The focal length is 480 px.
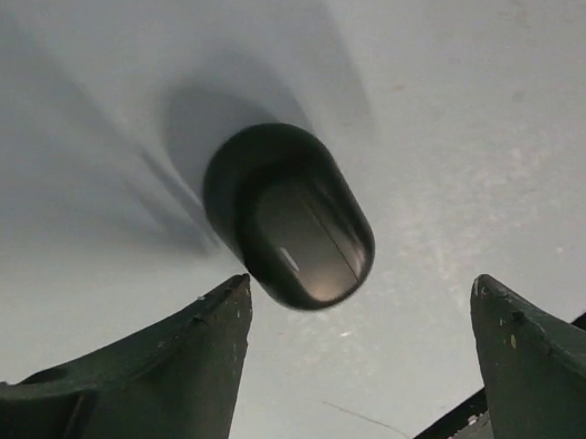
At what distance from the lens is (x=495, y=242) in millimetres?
204

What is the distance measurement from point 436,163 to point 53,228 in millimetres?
123

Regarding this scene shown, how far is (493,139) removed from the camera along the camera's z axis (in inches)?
6.92

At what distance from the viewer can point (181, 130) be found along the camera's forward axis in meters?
0.138

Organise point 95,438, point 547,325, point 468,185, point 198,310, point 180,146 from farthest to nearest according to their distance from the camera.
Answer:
point 468,185 > point 180,146 > point 198,310 > point 547,325 > point 95,438

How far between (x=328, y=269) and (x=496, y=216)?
0.097 m

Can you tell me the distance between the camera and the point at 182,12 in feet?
0.407

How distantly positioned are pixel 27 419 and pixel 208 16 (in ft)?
0.334

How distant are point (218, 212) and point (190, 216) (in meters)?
0.015

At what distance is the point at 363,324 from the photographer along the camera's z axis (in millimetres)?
198

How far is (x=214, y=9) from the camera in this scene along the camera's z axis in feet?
0.413

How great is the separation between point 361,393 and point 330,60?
151mm

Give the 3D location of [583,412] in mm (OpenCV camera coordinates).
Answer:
(44, 29, 66)

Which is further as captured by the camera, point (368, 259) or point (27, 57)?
point (368, 259)

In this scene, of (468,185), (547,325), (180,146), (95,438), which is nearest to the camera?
(95,438)

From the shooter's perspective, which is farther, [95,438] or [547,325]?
[547,325]

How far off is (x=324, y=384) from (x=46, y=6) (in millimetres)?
165

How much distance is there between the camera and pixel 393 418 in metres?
0.238

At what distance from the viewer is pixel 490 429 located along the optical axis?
277 mm

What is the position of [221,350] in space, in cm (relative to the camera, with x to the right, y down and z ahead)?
(-1.7, 3.3, 12.3)

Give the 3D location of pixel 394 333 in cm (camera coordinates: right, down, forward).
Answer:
(4.5, 5.1, 20.8)

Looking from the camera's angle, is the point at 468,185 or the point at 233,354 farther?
the point at 468,185

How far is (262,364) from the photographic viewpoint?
18.9cm
